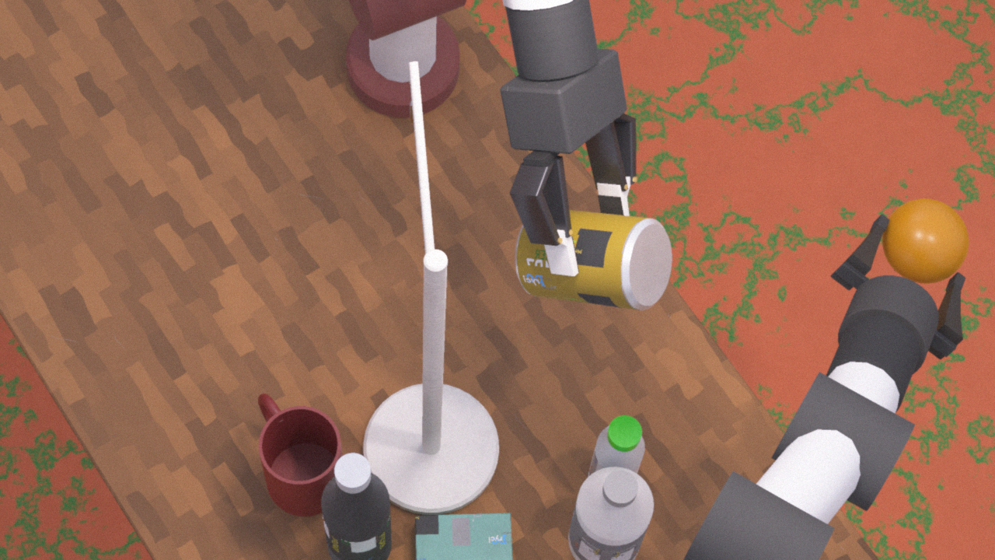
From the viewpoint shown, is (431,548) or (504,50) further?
(504,50)

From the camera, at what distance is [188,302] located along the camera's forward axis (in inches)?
79.05

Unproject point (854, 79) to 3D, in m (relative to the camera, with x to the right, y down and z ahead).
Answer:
(0.510, -0.286, 2.927)

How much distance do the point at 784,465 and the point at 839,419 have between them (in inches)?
2.77

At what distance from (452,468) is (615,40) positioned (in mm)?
1147

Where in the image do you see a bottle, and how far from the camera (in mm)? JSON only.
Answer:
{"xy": [610, 516], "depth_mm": 1794}

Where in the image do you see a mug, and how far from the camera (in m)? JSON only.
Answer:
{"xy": [298, 455], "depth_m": 1.948}

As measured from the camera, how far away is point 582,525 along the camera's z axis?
5.984 feet

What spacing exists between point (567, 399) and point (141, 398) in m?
0.41

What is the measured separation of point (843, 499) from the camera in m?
1.66

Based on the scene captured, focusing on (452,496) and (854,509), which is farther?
(854,509)

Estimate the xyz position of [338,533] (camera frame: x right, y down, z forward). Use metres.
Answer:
(-0.139, 0.221, 1.790)

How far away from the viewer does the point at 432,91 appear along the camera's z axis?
206.7 centimetres

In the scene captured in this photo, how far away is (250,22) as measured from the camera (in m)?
2.13

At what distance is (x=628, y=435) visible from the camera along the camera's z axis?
182.2cm

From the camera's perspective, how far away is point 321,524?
192.7cm

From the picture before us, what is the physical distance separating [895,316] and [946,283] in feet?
3.46

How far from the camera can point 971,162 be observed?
9.459ft

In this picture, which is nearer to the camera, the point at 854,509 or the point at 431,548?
the point at 431,548
